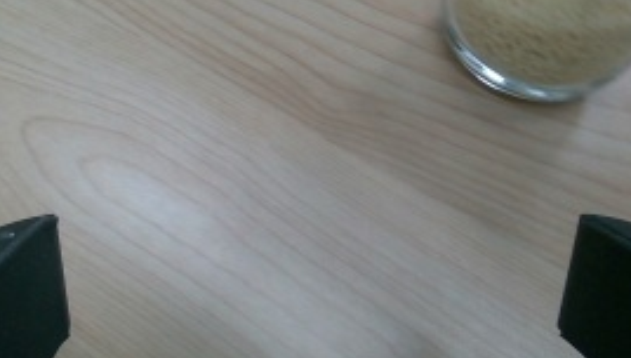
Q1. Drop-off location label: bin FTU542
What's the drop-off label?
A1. The drop-off label is bin FTU542.

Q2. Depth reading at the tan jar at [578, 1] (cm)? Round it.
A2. 14 cm

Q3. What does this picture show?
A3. A pale wooden surface with part of a round, clear-edged container holding or topped with something tan at the upper right, and two black gripper jaws at the lower edges.

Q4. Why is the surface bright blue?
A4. It isn't blue; it's a pale brown wood-grain surface.

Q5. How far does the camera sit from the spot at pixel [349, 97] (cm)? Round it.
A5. 16 cm

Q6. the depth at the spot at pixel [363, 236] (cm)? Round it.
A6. 14 cm

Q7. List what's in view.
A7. Round clear-edged tan container, wood-grain surface, two black gripper jaws

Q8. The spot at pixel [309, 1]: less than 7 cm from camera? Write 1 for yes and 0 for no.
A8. 0

